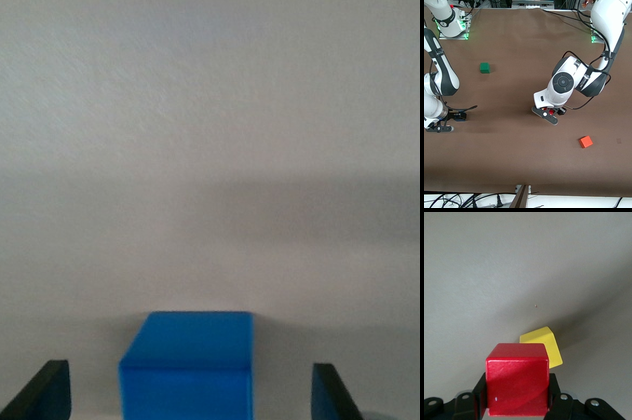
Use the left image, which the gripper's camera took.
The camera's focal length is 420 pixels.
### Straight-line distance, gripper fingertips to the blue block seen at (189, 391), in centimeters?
1.8 cm

